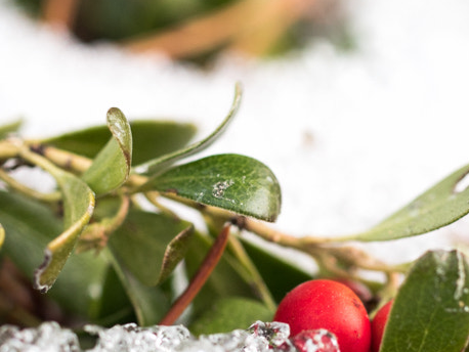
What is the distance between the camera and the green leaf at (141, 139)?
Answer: 97 millimeters
